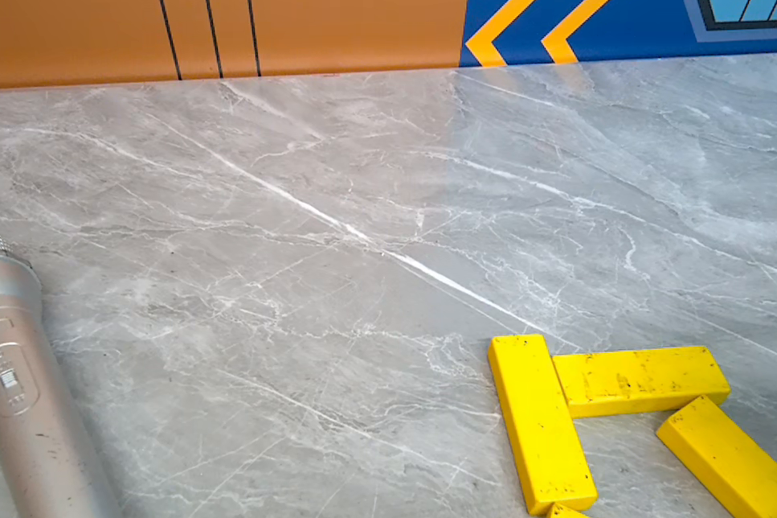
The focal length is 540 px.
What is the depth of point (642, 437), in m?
0.28
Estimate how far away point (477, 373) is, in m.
0.30
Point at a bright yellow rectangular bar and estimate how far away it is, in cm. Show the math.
Location: (540, 425)
Opposite edges: (520, 336), (562, 502)
Span in pixels = √((562 - 520)² + (502 - 336)²) = 171 px
True span ≈ 8.7 cm
Distance from the camera = focal length · true span / span in pixels = 540 · 8.7 / 171 = 27.5 cm
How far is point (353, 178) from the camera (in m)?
0.40
